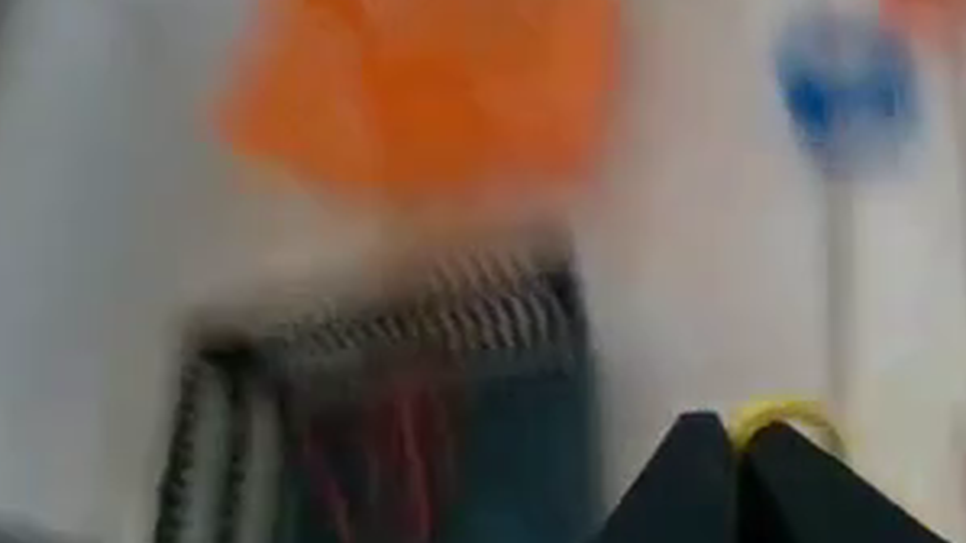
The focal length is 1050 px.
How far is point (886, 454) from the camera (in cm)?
33.5
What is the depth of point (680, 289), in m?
0.386
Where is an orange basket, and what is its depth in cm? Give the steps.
Location: (421, 82)
Edges: (240, 65), (616, 25)
Span in the image = √((616 − 240)² + (65 − 25)²) = 378 px
Real span ≈ 15.8 cm
Distance from the camera = focal length × real span ÷ span in the image = 1050 × 15.8 ÷ 378 = 43.9 cm
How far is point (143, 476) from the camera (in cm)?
42.6
